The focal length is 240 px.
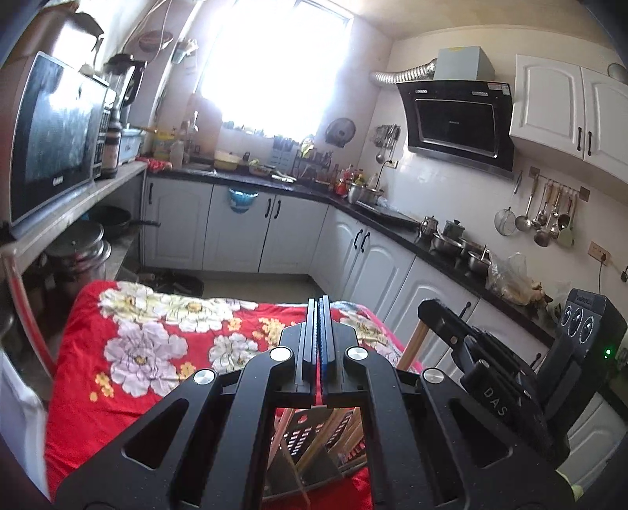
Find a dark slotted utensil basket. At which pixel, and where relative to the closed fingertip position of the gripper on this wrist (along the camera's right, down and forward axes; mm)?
(310, 439), offset (-3, 197, 100)

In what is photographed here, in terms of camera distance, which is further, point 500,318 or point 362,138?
point 362,138

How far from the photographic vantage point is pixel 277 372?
0.236 feet

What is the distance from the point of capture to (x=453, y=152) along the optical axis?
134.2 cm

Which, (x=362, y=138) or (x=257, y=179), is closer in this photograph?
(x=257, y=179)

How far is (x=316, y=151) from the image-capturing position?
2011 mm

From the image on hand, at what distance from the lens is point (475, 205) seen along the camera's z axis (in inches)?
50.79

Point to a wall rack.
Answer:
(554, 183)

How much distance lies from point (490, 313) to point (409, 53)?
7.893 ft

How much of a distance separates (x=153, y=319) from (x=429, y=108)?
1.842 metres

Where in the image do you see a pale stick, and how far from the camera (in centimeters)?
(416, 343), 16.8 centimeters

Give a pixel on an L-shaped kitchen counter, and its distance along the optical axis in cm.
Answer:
[407,240], 113.8 cm

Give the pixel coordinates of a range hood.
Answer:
(457, 122)

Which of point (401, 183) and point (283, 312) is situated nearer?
point (283, 312)

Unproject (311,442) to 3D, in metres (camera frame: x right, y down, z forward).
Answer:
(-0.002, 0.239, 0.231)

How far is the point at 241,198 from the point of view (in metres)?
1.336

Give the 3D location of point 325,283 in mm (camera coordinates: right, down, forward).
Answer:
(91, 237, 1735)

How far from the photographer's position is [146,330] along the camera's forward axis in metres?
0.364

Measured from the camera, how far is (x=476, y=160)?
1.197m

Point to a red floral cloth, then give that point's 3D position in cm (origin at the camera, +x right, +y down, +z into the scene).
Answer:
(129,345), at (-33.3, 17.1, 31.9)

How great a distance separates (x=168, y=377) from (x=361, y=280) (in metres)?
1.231

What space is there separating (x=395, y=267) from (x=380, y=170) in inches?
46.47

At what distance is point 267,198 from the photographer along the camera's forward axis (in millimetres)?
1502
